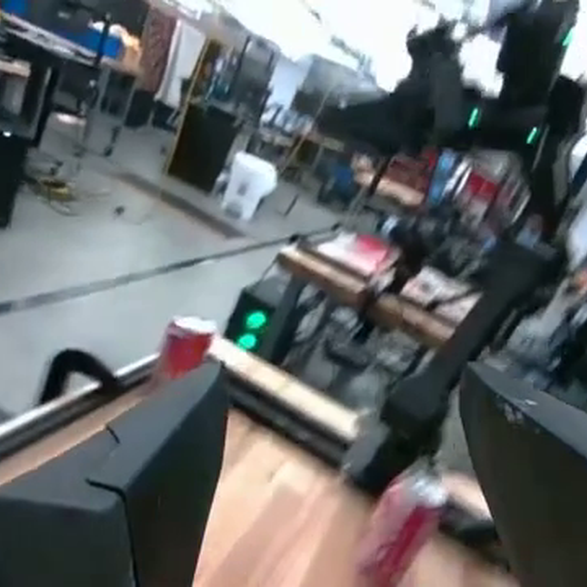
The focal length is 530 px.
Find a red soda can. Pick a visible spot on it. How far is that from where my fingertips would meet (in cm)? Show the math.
Where the fingertips would meet: at (350, 390), depth ≈ 11.0 cm
Red soda can: at (408, 511), depth ≈ 56.8 cm
Forward = object depth − fingertip depth = 56.8 − 11.0 = 45.8 cm
Right of the fingertips ≈ 10.5 cm
Down from the fingertips ≈ 21.1 cm
Straight-line distance = √(forward² + right² + down²) = √(45.8² + 10.5² + 21.1²) = 51.5 cm
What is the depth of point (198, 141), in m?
5.51
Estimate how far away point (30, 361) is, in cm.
213.6
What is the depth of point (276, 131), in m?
5.58
